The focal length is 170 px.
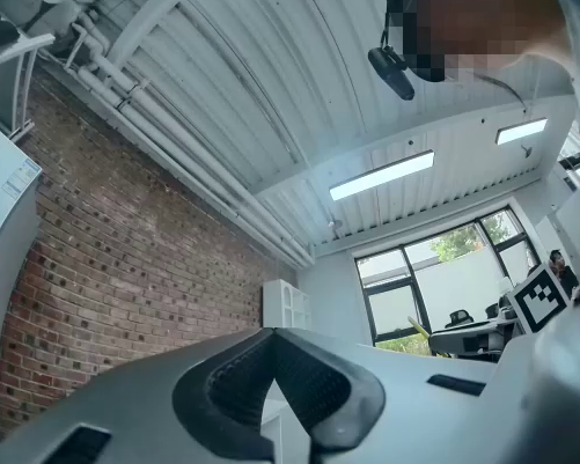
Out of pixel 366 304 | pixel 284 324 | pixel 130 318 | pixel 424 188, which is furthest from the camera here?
pixel 366 304

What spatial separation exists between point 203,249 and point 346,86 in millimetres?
1993

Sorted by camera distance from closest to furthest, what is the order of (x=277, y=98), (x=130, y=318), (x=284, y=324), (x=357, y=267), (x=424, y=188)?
(x=130, y=318)
(x=277, y=98)
(x=284, y=324)
(x=424, y=188)
(x=357, y=267)

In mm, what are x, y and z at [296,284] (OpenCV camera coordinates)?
(142, 1024, 3332)

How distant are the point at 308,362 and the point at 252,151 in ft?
6.468

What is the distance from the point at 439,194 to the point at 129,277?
4184 mm

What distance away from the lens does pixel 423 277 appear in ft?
9.060

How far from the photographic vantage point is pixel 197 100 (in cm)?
122.9

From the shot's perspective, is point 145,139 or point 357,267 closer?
point 145,139

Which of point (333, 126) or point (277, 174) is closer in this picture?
point (333, 126)

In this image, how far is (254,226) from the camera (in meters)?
2.213

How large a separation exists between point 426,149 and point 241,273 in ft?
9.190

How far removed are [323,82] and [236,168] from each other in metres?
1.244

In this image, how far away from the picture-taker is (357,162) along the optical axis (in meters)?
1.992

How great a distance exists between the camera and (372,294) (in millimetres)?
3027

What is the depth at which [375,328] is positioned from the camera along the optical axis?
2708 mm

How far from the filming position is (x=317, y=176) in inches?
83.92

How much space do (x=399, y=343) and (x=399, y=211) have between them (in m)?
2.317

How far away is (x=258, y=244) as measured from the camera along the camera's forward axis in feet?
8.329

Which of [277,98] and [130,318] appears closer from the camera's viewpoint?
[130,318]

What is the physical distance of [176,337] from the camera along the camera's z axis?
3.217 ft

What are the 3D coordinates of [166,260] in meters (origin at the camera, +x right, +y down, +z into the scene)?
(-0.940, 0.212, 1.136)

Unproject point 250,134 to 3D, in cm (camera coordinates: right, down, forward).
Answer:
(-38.2, -98.1, 161.0)
